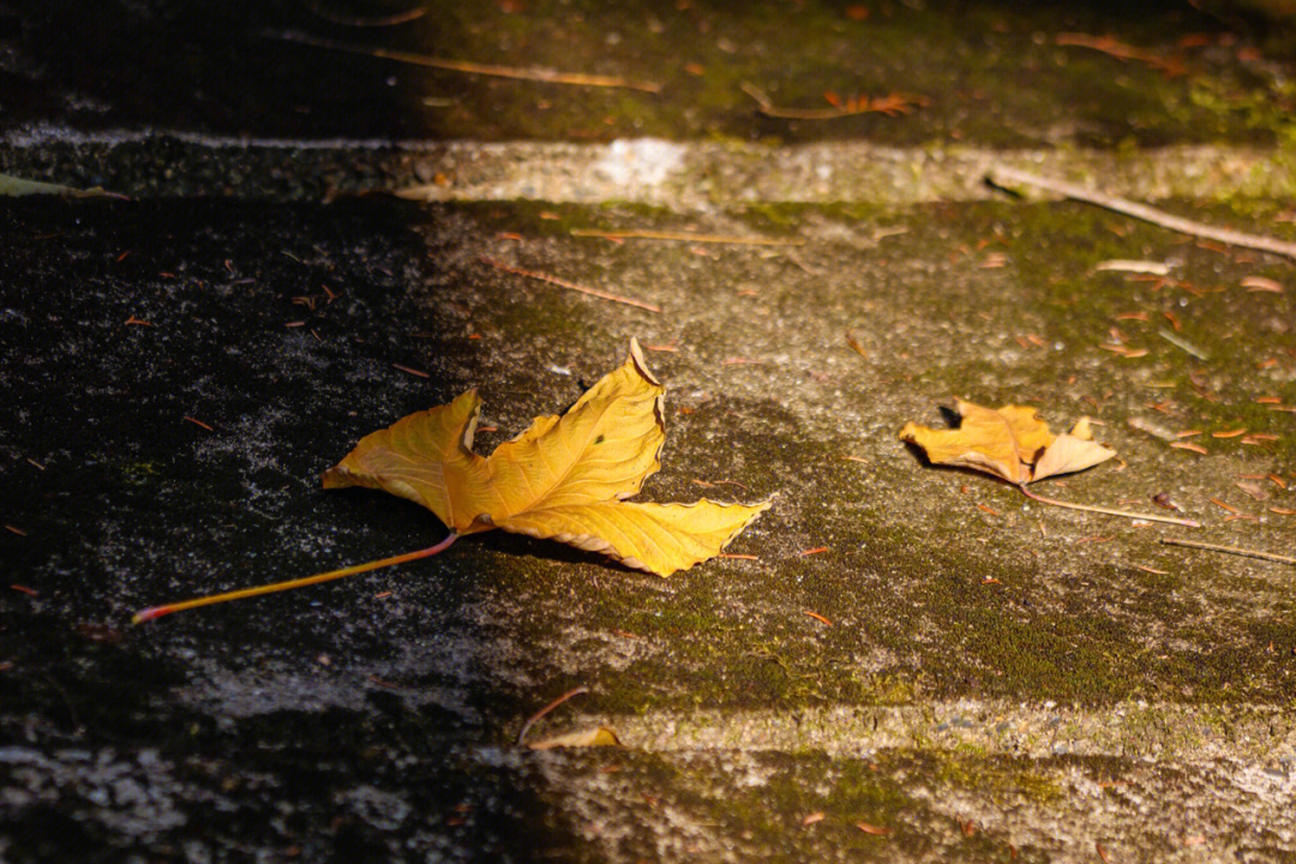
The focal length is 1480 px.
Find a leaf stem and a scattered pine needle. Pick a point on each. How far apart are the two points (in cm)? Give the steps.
Leaf stem: at (292, 583), depth: about 29.7 cm
Scattered pine needle: at (471, 65), depth: about 47.9 cm
Gap in the image plane: about 14.9 cm
Depth gap = 47.9 - 29.7 = 18.2 cm
Straight-line distance = sqrt(gap in the image plane^2 + depth gap^2) = sqrt(14.9^2 + 18.2^2) = 23.5 cm
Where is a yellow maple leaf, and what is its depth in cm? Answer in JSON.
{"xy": [553, 477], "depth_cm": 31.8}
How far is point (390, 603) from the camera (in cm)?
29.9
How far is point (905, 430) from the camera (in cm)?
36.5
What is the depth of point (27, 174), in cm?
39.3
